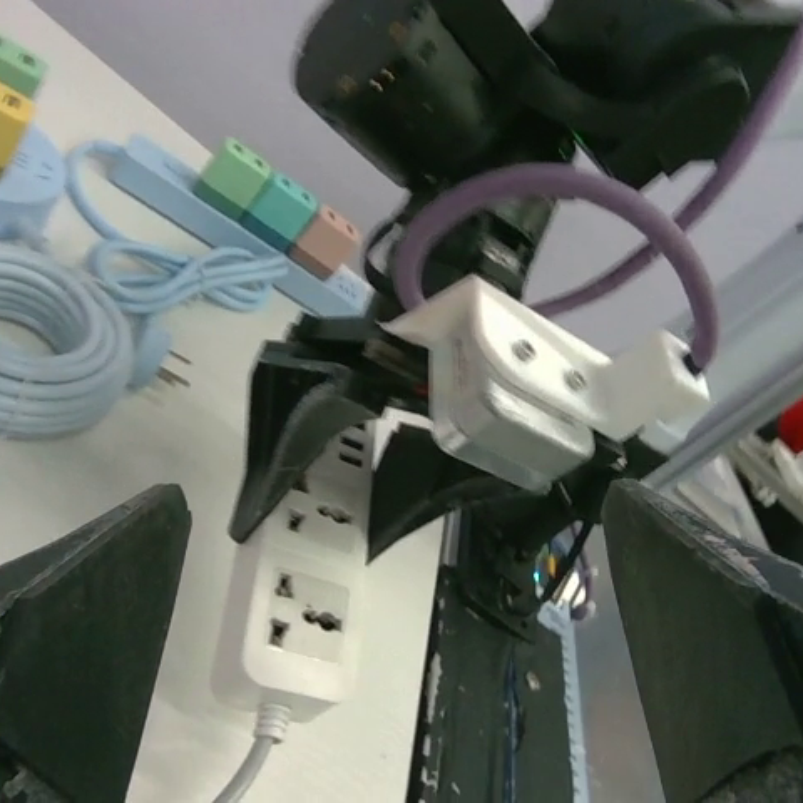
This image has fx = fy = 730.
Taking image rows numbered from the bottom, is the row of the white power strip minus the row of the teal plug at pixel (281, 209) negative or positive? negative
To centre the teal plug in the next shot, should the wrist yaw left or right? left
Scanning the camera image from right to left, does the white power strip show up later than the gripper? yes
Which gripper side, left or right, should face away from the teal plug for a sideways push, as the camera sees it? right
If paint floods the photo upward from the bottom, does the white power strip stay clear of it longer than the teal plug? no
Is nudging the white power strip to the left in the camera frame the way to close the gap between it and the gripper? no
